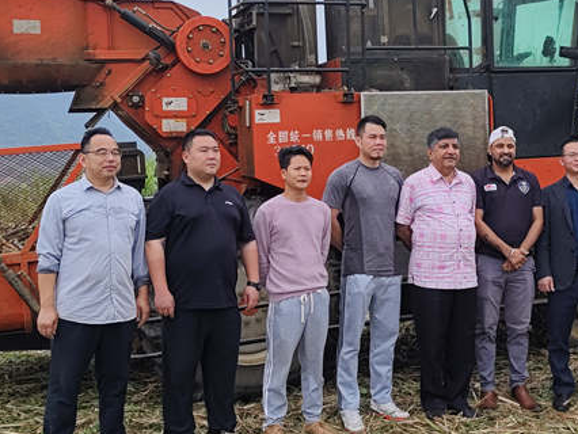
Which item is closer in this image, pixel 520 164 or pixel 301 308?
pixel 301 308

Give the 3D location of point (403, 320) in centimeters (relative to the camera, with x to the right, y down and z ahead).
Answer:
(88, 78, 657)

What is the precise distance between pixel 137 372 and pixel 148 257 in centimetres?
229

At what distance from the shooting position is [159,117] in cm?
631

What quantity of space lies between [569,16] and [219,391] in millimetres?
4047

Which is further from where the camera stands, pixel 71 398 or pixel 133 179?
pixel 133 179

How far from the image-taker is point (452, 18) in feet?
20.8

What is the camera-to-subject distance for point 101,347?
4.49 metres

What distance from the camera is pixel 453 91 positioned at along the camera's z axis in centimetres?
601

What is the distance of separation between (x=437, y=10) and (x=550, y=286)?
7.67 feet

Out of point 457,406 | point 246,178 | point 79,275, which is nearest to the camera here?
point 79,275

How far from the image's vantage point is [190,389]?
4626mm

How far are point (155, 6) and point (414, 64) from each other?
1.96 metres

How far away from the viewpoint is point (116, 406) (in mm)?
4573

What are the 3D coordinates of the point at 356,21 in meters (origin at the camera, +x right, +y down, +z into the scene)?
(0.50, -1.45, 6.27)

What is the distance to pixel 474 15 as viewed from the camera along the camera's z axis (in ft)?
20.8

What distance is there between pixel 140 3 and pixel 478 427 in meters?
3.79

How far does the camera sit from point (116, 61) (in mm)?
6219

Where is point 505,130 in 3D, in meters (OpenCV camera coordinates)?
(1.31, -0.52, 5.10)

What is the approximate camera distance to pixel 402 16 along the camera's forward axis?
6268 mm

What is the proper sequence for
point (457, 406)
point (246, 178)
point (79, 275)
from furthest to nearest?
point (246, 178) > point (457, 406) > point (79, 275)

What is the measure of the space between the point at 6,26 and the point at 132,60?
86 centimetres

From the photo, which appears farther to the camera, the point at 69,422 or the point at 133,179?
the point at 133,179
